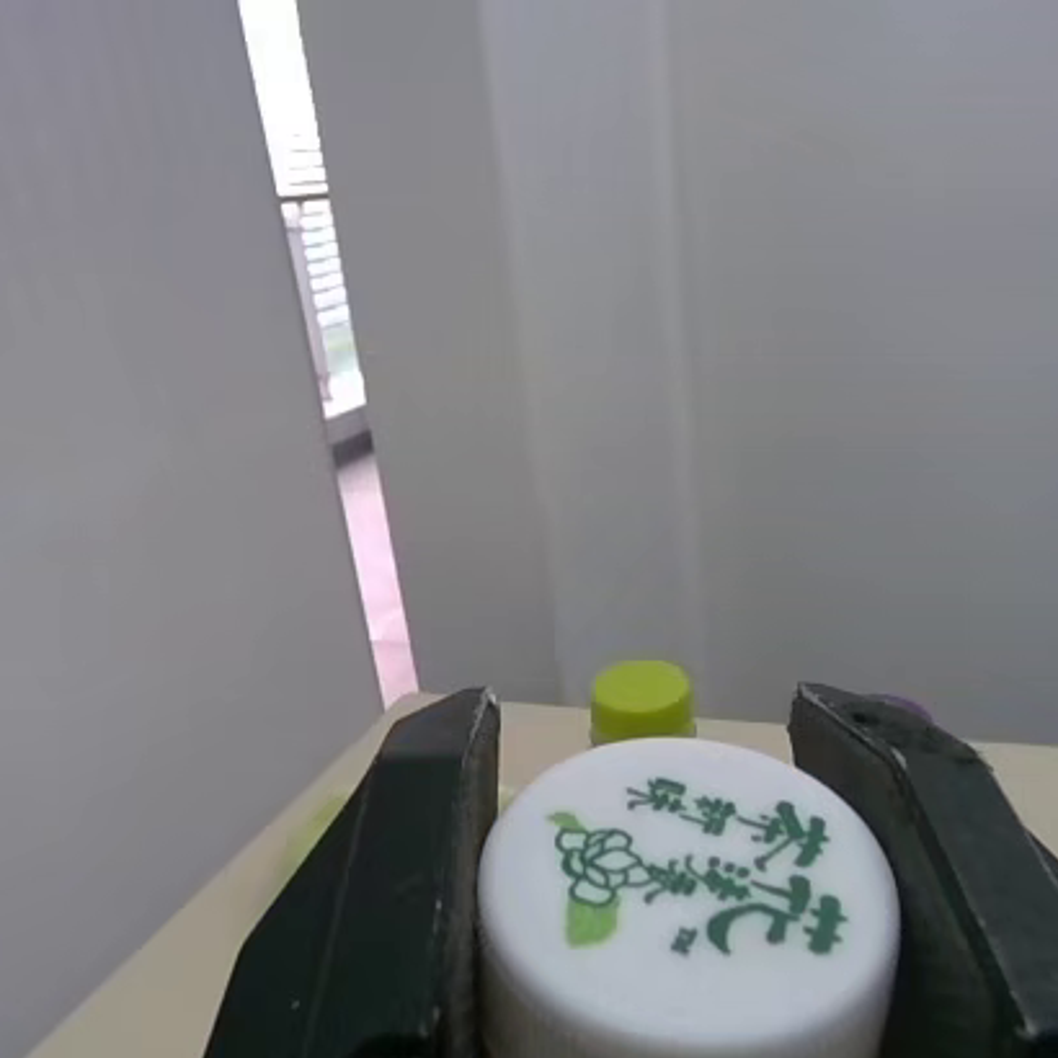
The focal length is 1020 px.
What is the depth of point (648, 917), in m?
0.07
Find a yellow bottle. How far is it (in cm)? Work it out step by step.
Location: (690, 904)
Edges: (483, 988), (888, 988)
Apparent span = 888 - 483 = 405 px
True span ~ 2.7 cm
Depth = focal length * true span / apparent span = 1020 * 2.7 / 405 = 6.8 cm
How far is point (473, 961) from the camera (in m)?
0.07
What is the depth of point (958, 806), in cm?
7.2
